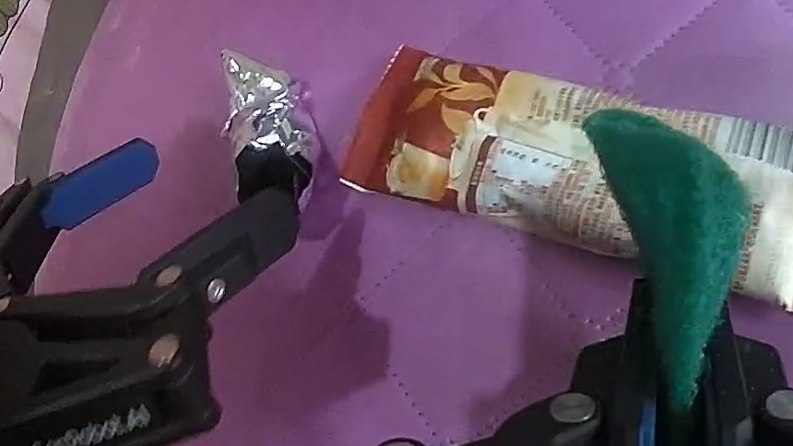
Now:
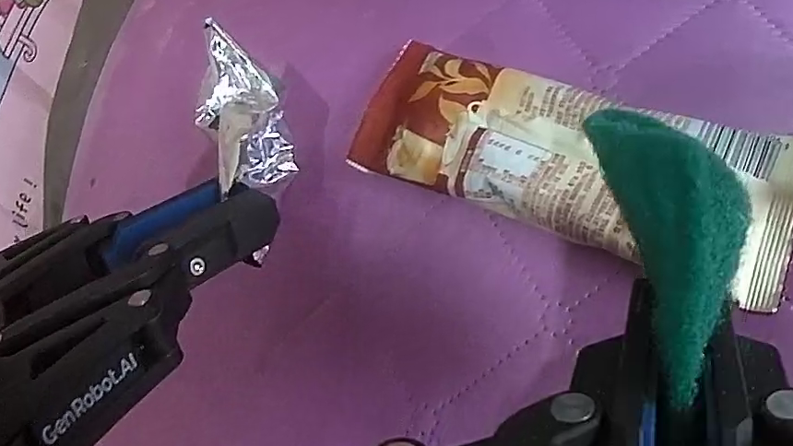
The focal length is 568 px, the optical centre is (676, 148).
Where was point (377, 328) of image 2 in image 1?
[388, 360]
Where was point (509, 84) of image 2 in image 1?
[517, 87]
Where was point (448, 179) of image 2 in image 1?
[458, 194]
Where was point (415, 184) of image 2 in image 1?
[419, 201]
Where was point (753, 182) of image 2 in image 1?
[791, 178]
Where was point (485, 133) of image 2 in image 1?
[496, 141]
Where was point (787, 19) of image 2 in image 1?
out of view
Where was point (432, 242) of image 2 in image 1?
[442, 263]
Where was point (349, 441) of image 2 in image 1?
out of view
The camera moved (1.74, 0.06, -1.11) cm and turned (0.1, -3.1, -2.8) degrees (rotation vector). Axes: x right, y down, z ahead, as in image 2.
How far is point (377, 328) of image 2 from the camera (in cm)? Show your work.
Match in image 1: (388, 360)
Lens distortion: too large to triangulate
Estimated depth ≈ 17.0 cm
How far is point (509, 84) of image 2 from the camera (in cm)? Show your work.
Match in image 1: (517, 87)
Lens distortion: small
Without the rotation = (517, 87) rotated by (-0.1, 3.1, 2.8) degrees = (553, 82)
Parallax in x = 553 - 509 = 44 px
Pixels from centre = 553 - 676 = -123 px
Depth = (focal length * move right - pixels from centre * move ahead) / parallax = (568 * 1.74 - (-123) * (-1.11)) / 44 = (988.32 - 136.53) / 44 = 851.79 / 44 = 19.4 cm
